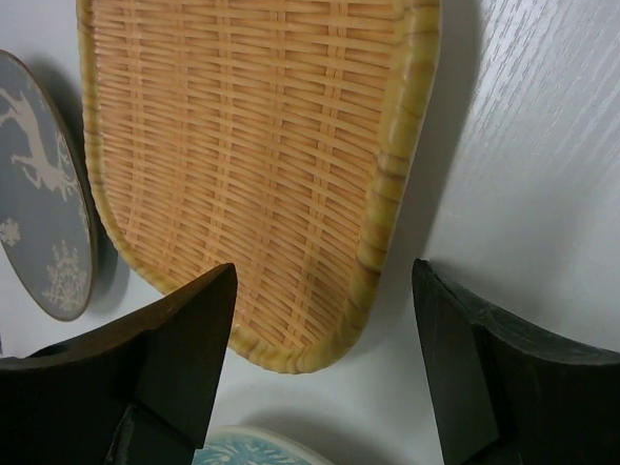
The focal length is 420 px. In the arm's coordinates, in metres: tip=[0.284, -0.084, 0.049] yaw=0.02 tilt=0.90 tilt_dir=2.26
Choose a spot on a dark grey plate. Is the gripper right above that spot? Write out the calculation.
Dark grey plate: at (42, 194)
Where the gripper would land: (337, 265)
Offset right in the image ≈ -0.296 m
Offset up in the image ≈ 0.002 m
Image right, in the arm's axes = (cos(yaw), sin(yaw)) = (cos(0.02), sin(0.02)) = (1.000, 0.020)
Image up, in the arm's axes = (-sin(yaw), cos(yaw)) = (-0.020, 1.000)
Move = offset right × image right + offset up × image up = -0.296 × (1.000, 0.020) + 0.002 × (-0.020, 1.000) = (-0.296, -0.004) m
New position = tip + move = (0.284, -0.084) + (-0.296, -0.004) = (-0.012, -0.088) m
Distance to move = √((-0.296)² + (-0.004)²) = 0.296 m
Lined up (within 0.02 m)? 0.296 ≥ 0.02, so no
